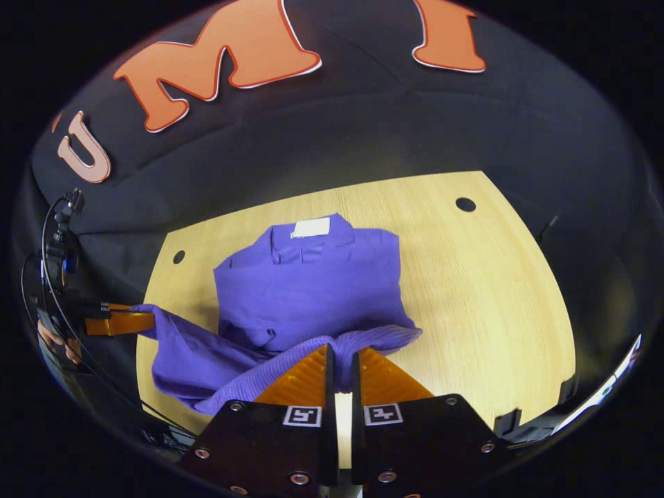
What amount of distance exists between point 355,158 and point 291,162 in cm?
15.1

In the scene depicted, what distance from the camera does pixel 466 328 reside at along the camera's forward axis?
31.4 cm

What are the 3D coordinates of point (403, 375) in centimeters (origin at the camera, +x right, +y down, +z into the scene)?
(3.7, 7.4, 9.3)

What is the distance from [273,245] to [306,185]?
0.20m

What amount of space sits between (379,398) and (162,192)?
67.1 cm

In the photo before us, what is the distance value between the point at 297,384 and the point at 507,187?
0.83 metres

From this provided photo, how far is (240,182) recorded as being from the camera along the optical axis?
1.680 ft

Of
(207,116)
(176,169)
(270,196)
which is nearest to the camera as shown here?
(207,116)

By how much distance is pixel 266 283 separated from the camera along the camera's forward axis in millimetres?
462

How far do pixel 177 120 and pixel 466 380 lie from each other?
2.431ft

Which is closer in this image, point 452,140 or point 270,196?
point 452,140

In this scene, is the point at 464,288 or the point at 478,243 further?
the point at 478,243

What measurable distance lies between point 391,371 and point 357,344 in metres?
0.04

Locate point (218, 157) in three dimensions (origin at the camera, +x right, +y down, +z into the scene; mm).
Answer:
(-253, -233, 410)

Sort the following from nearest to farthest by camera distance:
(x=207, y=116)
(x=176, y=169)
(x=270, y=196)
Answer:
1. (x=207, y=116)
2. (x=176, y=169)
3. (x=270, y=196)

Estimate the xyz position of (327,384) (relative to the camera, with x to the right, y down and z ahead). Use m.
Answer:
(-0.002, 0.075, 0.091)

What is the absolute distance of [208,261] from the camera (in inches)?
21.79

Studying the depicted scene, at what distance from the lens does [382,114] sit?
356mm

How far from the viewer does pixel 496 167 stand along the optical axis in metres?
0.50

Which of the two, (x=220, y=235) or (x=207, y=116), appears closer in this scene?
(x=207, y=116)

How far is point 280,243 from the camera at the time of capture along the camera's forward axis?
20.62 inches

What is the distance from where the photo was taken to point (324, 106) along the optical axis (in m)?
0.33

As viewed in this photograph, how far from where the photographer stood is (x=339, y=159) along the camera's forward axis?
0.48 meters
